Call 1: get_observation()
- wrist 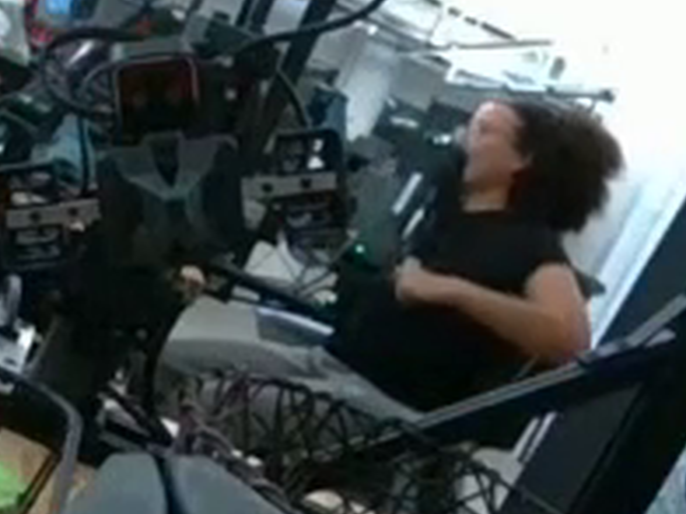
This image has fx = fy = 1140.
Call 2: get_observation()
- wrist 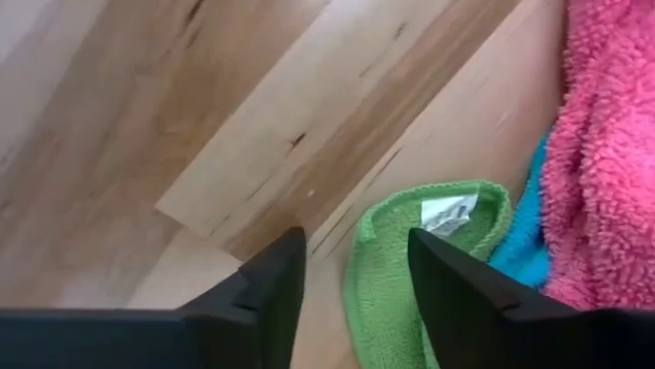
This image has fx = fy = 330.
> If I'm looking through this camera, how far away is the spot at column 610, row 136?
roughly 101 mm
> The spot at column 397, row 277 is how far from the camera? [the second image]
roughly 128 mm
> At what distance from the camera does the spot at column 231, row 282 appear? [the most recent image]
roughly 68 mm
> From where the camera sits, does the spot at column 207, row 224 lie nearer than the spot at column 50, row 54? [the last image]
nope
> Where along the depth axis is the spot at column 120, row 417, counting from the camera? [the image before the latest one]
roughly 762 mm
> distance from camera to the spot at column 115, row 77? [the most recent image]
roughly 93 mm
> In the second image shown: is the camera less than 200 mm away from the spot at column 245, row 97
yep
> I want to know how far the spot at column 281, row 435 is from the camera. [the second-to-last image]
roughly 740 mm
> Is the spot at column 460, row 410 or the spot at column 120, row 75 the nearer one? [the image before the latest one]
the spot at column 120, row 75
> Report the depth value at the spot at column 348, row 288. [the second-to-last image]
roughly 2279 mm
